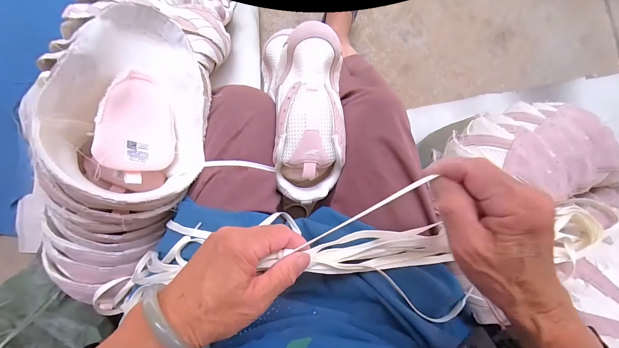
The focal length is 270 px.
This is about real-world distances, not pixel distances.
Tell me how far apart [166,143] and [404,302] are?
1.058 ft

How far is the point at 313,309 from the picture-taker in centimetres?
28.6

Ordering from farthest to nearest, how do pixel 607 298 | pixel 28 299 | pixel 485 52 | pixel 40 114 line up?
pixel 485 52, pixel 28 299, pixel 607 298, pixel 40 114

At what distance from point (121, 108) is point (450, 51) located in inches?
31.63

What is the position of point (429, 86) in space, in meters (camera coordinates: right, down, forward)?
(0.330, -0.241, 0.753)

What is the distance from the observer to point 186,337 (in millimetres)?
179

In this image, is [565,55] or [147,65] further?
[565,55]

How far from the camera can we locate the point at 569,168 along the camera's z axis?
0.343 metres

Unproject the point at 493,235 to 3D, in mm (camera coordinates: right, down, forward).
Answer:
(122, 41, 181)

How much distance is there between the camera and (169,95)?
326 millimetres

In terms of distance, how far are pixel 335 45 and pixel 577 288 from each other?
0.400 metres

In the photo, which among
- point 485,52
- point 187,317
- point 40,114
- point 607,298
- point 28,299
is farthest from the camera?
point 485,52

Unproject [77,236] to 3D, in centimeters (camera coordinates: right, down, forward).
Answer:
(-26.4, 7.1, 31.2)

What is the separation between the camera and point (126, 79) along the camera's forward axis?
0.295 meters

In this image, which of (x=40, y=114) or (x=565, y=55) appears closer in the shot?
(x=40, y=114)

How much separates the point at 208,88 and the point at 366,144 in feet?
0.685

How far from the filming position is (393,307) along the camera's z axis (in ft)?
0.932

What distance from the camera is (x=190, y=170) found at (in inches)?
12.75

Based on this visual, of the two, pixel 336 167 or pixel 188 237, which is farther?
pixel 336 167

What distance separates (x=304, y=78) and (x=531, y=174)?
297mm

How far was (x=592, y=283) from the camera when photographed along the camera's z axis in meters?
0.314

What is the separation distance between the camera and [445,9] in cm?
79.1

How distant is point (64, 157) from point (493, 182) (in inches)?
14.46
